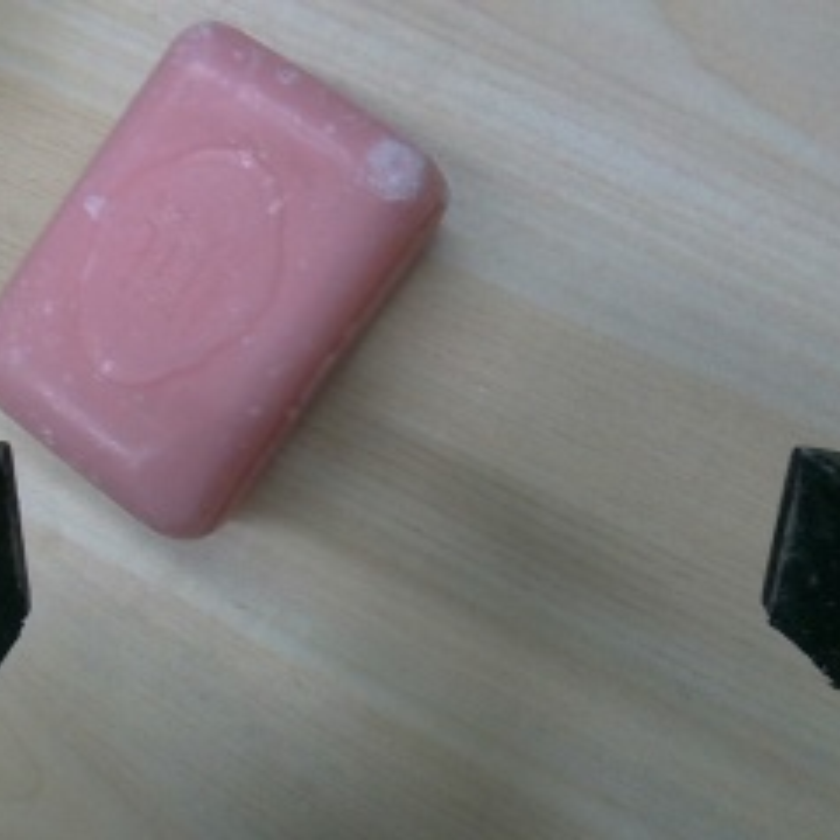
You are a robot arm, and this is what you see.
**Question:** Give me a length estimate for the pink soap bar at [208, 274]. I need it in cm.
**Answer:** 7.5 cm

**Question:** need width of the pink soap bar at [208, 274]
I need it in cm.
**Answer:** 5.2 cm

